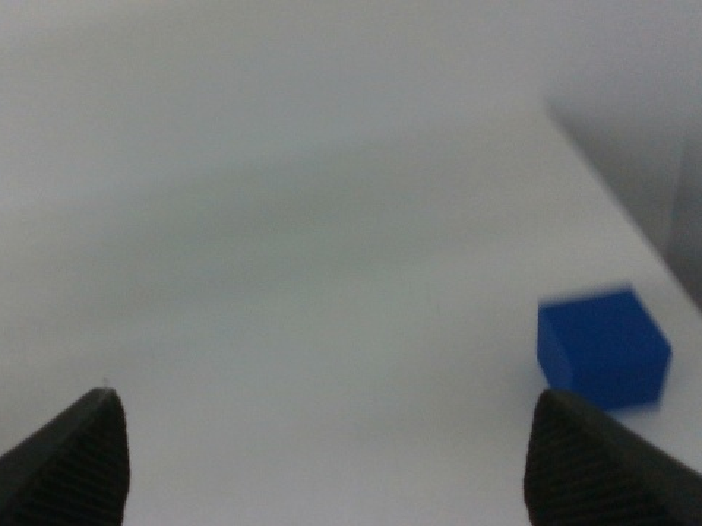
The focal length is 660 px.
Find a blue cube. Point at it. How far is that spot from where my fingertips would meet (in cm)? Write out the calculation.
Where the fingertips would meet: pixel (328, 437), depth ≈ 11.9 cm
Blue cube: pixel (604, 349), depth ≈ 32.3 cm
Forward = object depth - fingertip depth = 32.3 - 11.9 = 20.4 cm
Right of the fingertips ≈ 14.6 cm
Down from the fingertips ≈ 1.1 cm
Total distance = sqrt(forward^2 + right^2 + down^2) = sqrt(20.4^2 + 14.6^2 + 1.1^2) = 25.1 cm
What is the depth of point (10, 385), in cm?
47.2
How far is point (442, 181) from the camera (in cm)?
53.8
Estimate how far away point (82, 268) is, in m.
0.555
